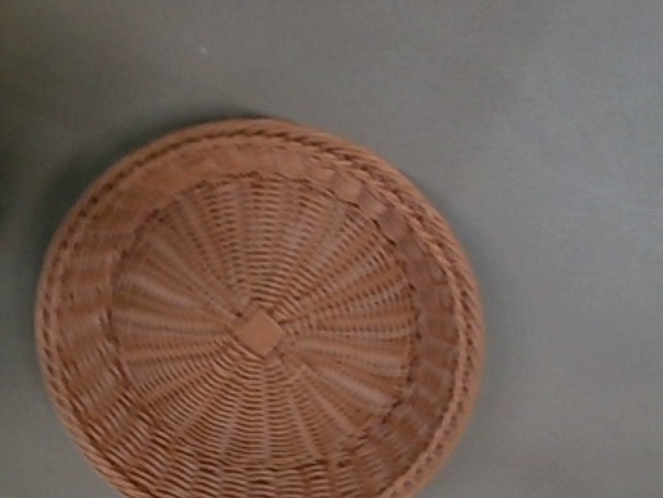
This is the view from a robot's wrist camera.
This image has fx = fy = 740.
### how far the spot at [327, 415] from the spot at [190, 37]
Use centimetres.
27.5

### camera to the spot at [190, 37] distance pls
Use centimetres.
48.6

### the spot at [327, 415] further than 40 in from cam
no

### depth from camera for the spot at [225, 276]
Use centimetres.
50.4

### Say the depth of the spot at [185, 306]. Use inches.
20.1

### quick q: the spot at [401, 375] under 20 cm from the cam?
no

